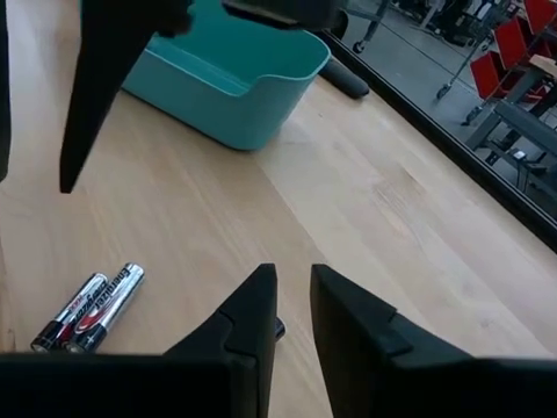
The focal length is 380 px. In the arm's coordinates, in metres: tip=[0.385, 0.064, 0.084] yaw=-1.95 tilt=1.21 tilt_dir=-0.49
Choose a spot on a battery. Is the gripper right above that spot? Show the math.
Battery: at (53, 334)
Spot straight below the gripper: (220, 404)
Error right in the image ≈ -0.078 m
Error up in the image ≈ 0.015 m
Image right, in the arm's axes = (cos(yaw), sin(yaw)) = (cos(-1.95), sin(-1.95)) = (-0.370, -0.929)
Image up, in the arm's axes = (-sin(yaw), cos(yaw)) = (0.929, -0.370)
Move = error right × image right + error up × image up = -0.078 × (-0.370, -0.929) + 0.015 × (0.929, -0.370) = (0.043, 0.067) m
Target = tip + move = (0.385, 0.064) + (0.043, 0.067) = (0.428, 0.131) m
Length of the move = √(0.043² + 0.067²) = 0.080 m
Lined up (within 0.02 m)? 0.080 ≥ 0.02, so no
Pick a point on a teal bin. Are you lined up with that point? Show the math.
Teal bin: at (226, 76)
Spot straight below the gripper: (220, 404)
Error right in the image ≈ -0.021 m
Error up in the image ≈ 0.329 m
Image right, in the arm's axes = (cos(yaw), sin(yaw)) = (cos(-1.95), sin(-1.95)) = (-0.370, -0.929)
Image up, in the arm's axes = (-sin(yaw), cos(yaw)) = (0.929, -0.370)
Move = error right × image right + error up × image up = -0.021 × (-0.370, -0.929) + 0.329 × (0.929, -0.370) = (0.313, -0.102) m
Target = tip + move = (0.385, 0.064) + (0.313, -0.102) = (0.698, -0.038) m
Length of the move = √(0.313² + (-0.102)²) = 0.329 m
Lined up (within 0.02 m)? 0.329 ≥ 0.02, so no
